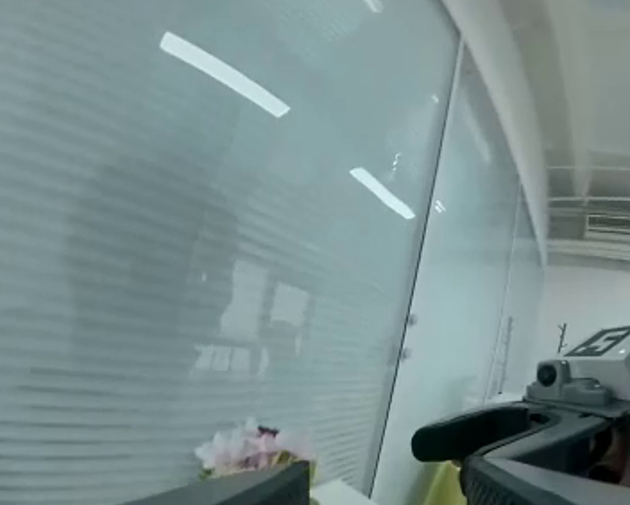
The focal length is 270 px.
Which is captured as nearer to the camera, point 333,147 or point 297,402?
point 297,402

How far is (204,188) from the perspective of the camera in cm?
40.7

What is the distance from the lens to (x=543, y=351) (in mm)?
2222

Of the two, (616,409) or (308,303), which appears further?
(308,303)

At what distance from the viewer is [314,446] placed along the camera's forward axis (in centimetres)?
48.2

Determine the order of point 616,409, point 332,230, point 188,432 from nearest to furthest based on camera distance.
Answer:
point 616,409 → point 188,432 → point 332,230

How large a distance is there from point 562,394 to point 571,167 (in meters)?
3.347

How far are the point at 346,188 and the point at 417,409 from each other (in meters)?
0.683

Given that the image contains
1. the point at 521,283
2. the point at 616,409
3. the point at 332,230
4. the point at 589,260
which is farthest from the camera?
the point at 589,260

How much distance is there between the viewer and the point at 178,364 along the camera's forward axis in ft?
1.189

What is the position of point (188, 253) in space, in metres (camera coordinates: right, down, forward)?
(-0.177, -0.004, 0.388)

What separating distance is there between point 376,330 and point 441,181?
1.734ft

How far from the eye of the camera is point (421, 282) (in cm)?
72.0

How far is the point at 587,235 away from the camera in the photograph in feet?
7.017

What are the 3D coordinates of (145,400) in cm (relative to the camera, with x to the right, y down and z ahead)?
(-24.6, 18.4, 32.6)

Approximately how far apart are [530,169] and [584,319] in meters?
1.991

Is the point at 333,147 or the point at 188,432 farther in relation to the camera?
the point at 333,147

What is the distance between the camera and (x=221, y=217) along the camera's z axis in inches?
16.55

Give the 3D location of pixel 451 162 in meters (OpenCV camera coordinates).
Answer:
(0.451, -0.337, 0.874)

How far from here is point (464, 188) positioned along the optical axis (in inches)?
36.76

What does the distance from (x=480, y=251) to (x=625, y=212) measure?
107.50 inches

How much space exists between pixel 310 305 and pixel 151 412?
1.038 feet

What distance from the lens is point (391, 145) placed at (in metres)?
0.673
